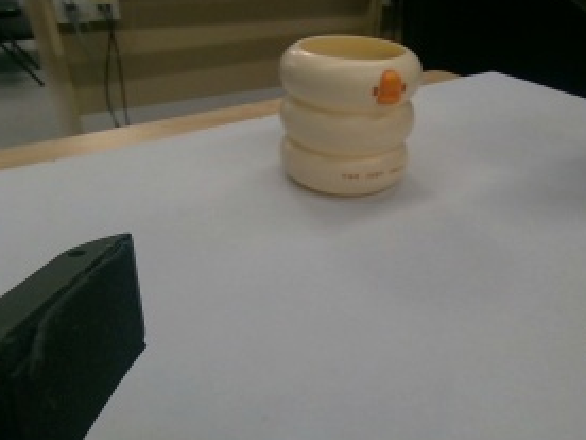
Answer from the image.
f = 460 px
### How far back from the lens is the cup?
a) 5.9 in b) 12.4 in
b) 12.4 in

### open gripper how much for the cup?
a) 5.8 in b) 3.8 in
b) 3.8 in

